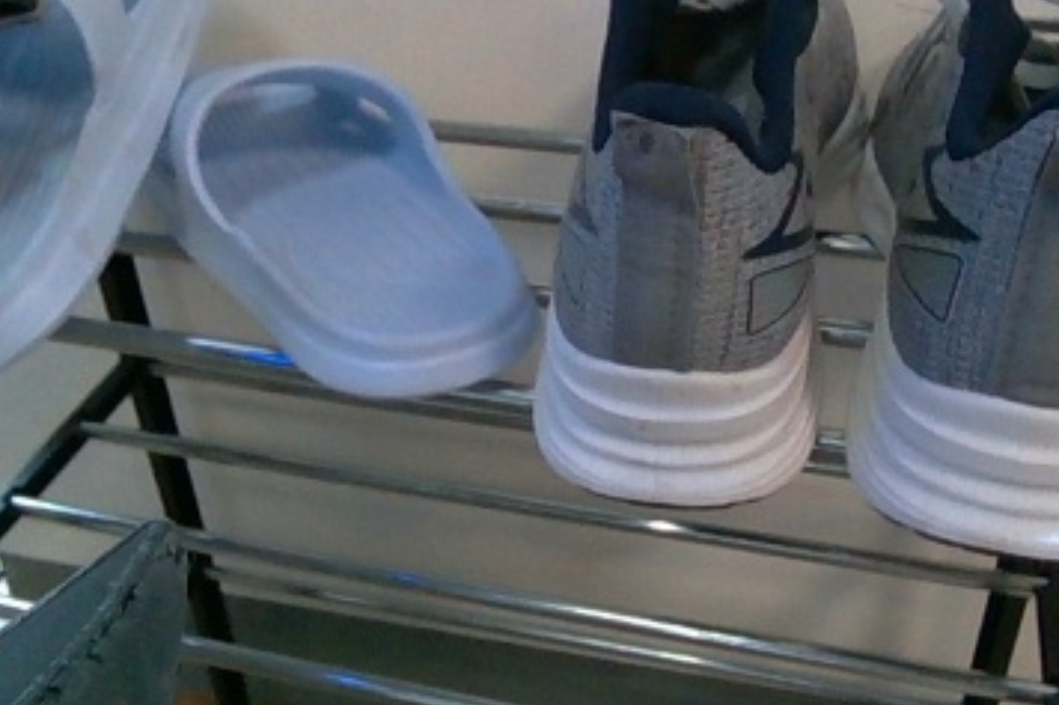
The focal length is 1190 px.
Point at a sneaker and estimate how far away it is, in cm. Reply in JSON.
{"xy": [676, 400], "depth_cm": 31.3}
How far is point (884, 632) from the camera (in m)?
0.697
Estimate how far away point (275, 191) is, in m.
0.434
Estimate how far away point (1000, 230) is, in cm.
27.5
